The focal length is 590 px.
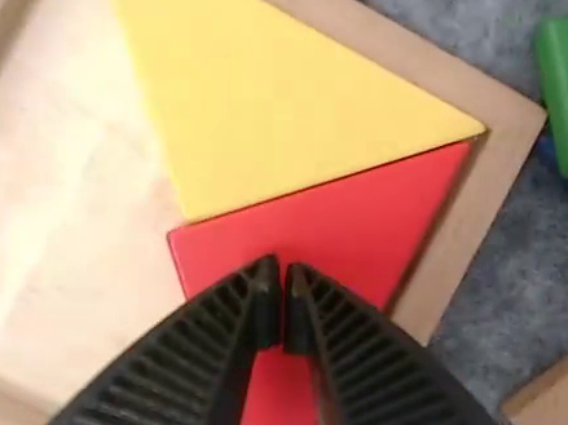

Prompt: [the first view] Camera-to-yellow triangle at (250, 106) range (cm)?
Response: ~12.6 centimeters

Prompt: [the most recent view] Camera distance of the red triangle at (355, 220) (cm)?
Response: ~12.9 centimeters

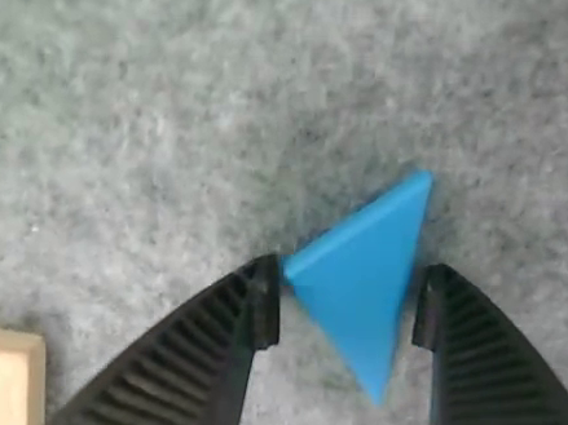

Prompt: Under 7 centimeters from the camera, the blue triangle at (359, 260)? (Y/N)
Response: N

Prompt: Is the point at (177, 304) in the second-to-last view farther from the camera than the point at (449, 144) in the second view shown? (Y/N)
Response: Y

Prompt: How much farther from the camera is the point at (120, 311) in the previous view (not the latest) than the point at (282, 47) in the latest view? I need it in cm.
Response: 2.6 centimeters

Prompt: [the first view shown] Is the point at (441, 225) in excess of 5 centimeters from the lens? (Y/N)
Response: Y

